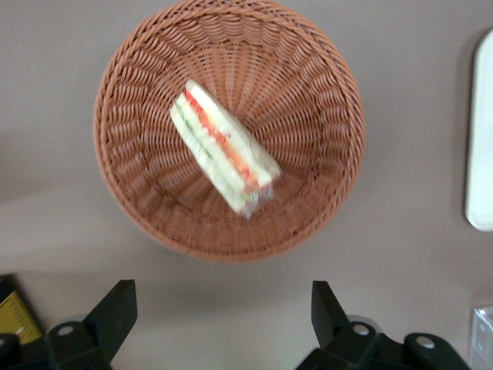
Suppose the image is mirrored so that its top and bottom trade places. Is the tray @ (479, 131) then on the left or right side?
right
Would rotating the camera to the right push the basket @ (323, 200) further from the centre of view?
no
